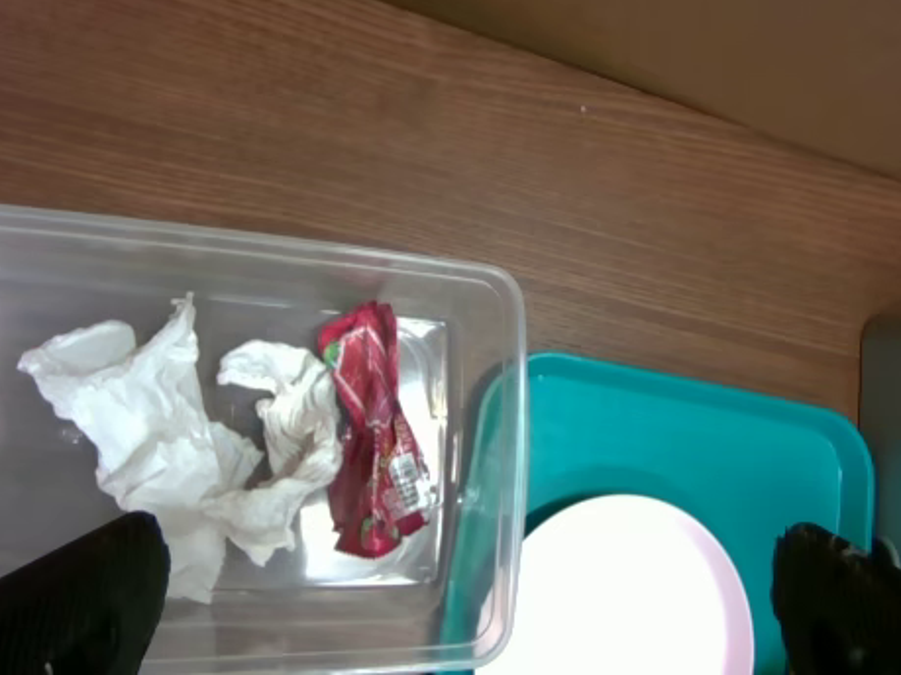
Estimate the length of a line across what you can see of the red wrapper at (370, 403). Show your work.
Real size ≈ 13.2 cm
Opposite edges: (361, 307), (385, 551)
Size in pixels = √((385 - 361)² + (551 - 307)²) = 245 px
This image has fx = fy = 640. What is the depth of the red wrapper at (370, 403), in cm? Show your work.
Depth = focal length × real size / size in pixels = 640 × 13.2 / 245 = 34.5 cm
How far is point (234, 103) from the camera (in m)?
0.40
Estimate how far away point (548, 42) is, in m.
0.45
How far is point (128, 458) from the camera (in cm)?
31.5
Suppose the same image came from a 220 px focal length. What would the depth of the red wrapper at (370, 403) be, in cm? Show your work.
Depth = focal length × real size / size in pixels = 220 × 13.2 / 245 = 11.9 cm
